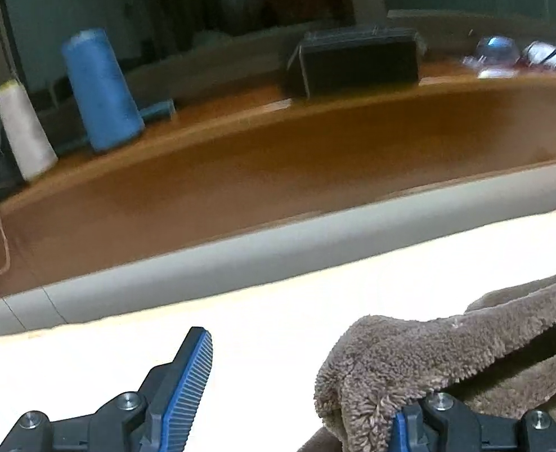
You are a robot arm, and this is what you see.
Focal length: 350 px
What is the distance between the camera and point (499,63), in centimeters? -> That's 30.6cm.
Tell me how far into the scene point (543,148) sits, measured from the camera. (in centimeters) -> 31.0cm, roughly.
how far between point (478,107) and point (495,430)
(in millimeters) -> ~309mm
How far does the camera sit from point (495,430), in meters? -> Somewhere near 0.061m.
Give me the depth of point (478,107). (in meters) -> Its depth is about 0.281m.
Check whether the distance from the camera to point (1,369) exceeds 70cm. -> no
